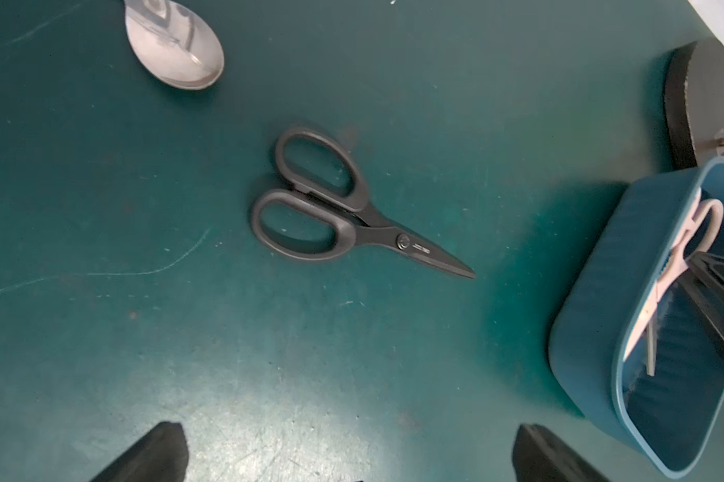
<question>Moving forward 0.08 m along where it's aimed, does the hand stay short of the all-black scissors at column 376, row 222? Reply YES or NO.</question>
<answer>YES</answer>
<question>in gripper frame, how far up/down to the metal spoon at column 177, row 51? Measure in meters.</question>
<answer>up by 0.092 m</answer>
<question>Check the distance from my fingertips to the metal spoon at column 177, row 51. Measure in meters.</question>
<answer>0.174 m</answer>
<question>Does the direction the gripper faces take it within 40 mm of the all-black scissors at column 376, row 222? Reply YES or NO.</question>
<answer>YES</answer>
